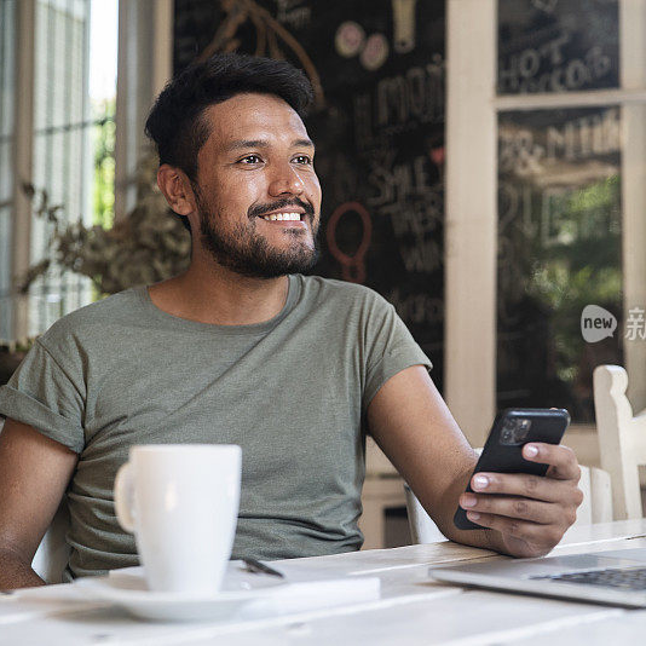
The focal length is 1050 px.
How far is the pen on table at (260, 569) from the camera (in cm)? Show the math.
Edges: (241, 562), (285, 576)
Real size: about 3.4 cm
Size in pixels = sqrt((285 - 241)^2 + (576 - 562)^2) = 46 px
Depth = focal length * real size / size in pixels = 1050 * 3.4 / 46 = 77.6 cm
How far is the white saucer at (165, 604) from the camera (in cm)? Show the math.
Edges: (82, 593), (287, 583)
Real size: about 12.6 cm
Size in pixels = sqrt((287 - 82)^2 + (593 - 583)^2) = 205 px
Depth = focal length * real size / size in pixels = 1050 * 12.6 / 205 = 64.5 cm
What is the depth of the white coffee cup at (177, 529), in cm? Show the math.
Edges: (177, 444), (177, 593)
Real size: about 9.0 cm
Size in pixels = 593 - 444 = 149 px
Depth = focal length * real size / size in pixels = 1050 * 9.0 / 149 = 63.4 cm
